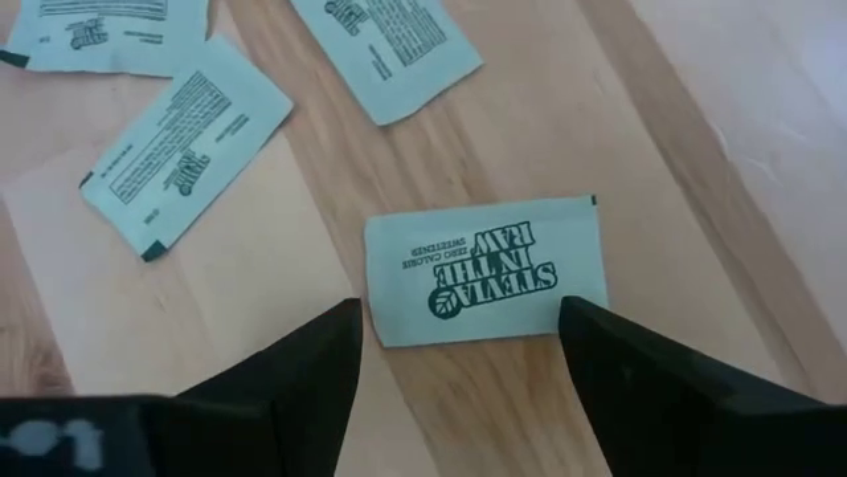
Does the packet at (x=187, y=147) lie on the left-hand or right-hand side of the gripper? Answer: Left.
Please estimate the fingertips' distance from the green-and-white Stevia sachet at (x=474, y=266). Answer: 0.015 meters.
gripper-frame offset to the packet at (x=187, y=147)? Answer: Left 0.080 meters / up 0.039 meters / forward 0.030 meters.
